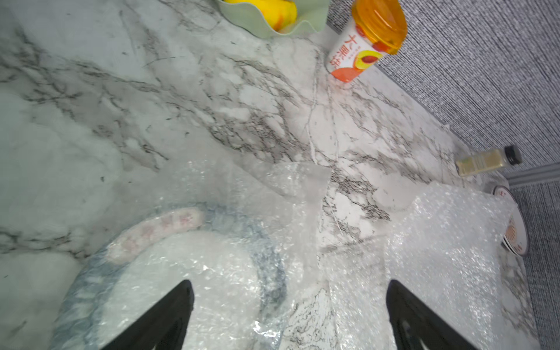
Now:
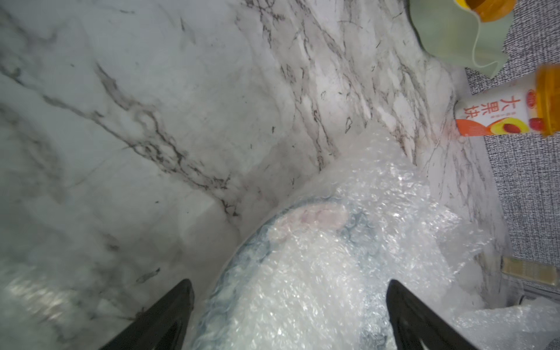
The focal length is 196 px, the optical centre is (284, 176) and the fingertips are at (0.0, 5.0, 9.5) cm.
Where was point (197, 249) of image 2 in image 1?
[56, 294]
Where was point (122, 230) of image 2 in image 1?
out of view
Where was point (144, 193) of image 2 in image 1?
out of view
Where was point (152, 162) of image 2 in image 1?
out of view
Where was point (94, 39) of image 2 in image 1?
out of view
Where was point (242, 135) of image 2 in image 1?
[71, 197]
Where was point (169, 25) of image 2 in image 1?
out of view
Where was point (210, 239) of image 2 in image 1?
[69, 283]
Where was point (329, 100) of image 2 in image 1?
[158, 130]
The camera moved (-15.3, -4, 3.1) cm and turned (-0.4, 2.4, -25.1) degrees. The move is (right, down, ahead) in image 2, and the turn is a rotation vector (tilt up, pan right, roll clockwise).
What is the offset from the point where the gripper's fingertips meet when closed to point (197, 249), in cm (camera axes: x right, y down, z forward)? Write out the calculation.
In image 1: (56, 294)
Lens distortion: small
With the camera's turn undone = (56, 294) rotated by (0.4, -2.4, 25.1) degrees = (6, 183)
Disparity in x = 6 - 197 = -191 px
Pixels from centre = 6 - 284 = -278 px
Depth = (focal length * move right - pixels from centre * move ahead) / disparity = (196 * (-15.3) - (-278) * 3.1) / (-191) = (-2998.8 - (-861.8)) / (-191) = -2137 / (-191) = 11.2 cm
Right of the camera: about -5.0 cm
Down from the camera: about 3.9 cm
Offset = (right, down, depth) - fingertips = (-5.0, 3.9, 11.2) - (0.0, 5.0, 9.5) = (-5.0, -1.1, 1.7) cm
Between the fingers? no
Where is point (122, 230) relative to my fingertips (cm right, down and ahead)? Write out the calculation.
In image 1: out of view, so can't triangulate
Estimated depth: about 9.7 cm
Right of the camera: about -8.0 cm
Down from the camera: about 2.5 cm
Offset = (right, down, depth) - fingertips = (-8.0, 2.5, 9.7) - (0.0, 5.0, 9.5) = (-8.0, -2.5, 0.2) cm
Between the fingers? no
